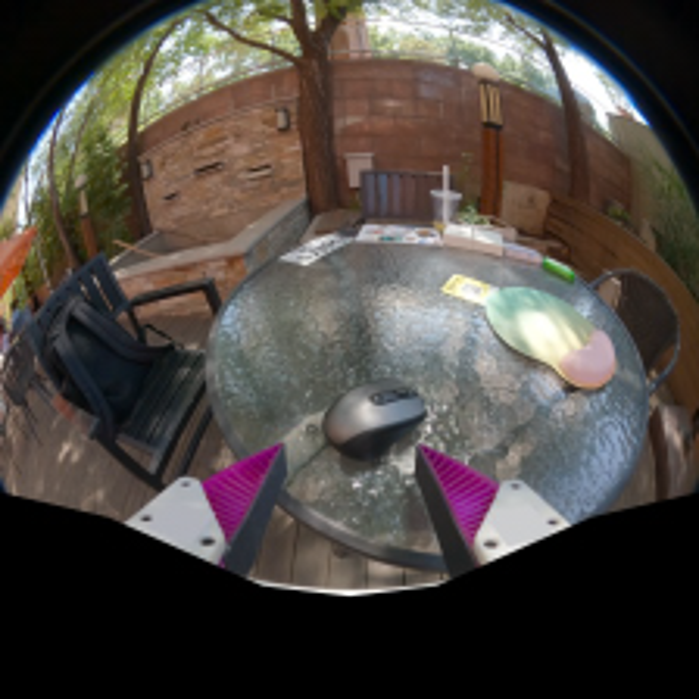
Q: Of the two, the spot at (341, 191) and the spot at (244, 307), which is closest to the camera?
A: The spot at (244, 307).
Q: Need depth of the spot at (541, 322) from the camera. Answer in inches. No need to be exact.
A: 13 inches.
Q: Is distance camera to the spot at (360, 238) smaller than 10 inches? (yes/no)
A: No.
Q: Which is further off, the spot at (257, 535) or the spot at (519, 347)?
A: The spot at (519, 347).
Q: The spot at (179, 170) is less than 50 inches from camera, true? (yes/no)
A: No.
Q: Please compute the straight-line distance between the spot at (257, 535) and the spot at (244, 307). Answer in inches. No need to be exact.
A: 15 inches.
